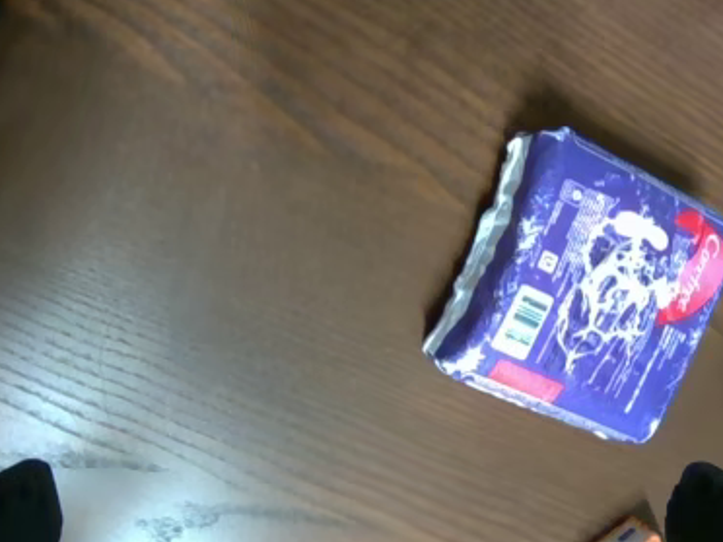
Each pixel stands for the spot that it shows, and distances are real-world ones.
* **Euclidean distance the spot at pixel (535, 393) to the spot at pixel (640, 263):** 3.2 in.
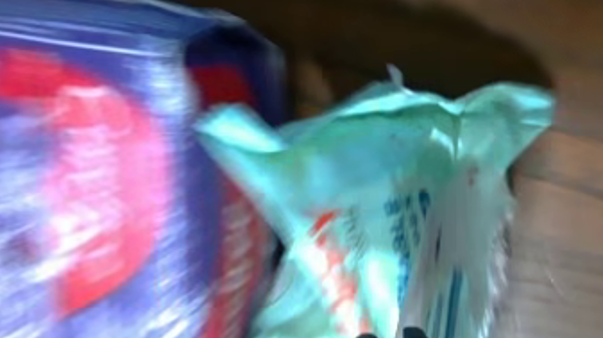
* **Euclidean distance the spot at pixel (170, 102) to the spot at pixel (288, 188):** 1.2 in.
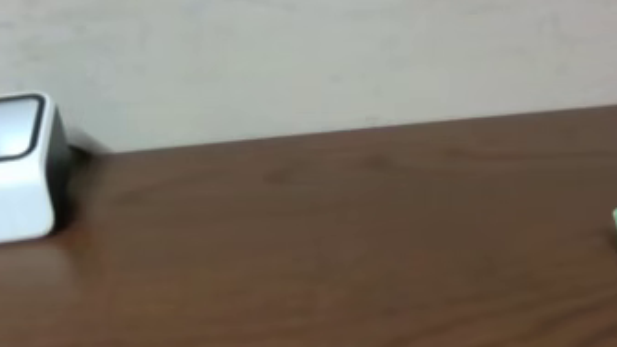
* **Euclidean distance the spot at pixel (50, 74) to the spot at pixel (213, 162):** 6.9 in.
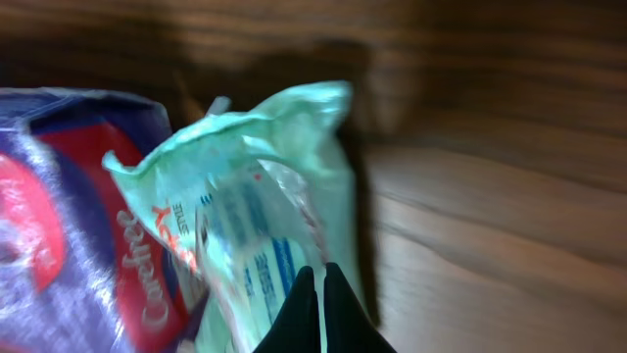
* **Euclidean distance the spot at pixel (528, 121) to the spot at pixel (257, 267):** 3.7 in.
